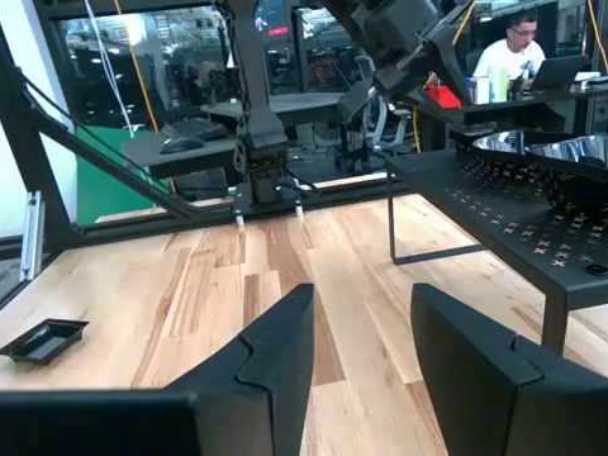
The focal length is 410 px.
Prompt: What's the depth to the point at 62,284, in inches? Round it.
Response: 24 inches

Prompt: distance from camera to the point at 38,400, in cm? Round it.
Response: 4 centimeters

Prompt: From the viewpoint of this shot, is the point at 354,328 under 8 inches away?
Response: No

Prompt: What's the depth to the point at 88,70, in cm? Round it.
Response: 293 centimeters

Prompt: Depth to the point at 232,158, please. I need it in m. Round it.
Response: 1.21 meters

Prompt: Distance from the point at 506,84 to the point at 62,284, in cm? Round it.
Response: 248 centimeters

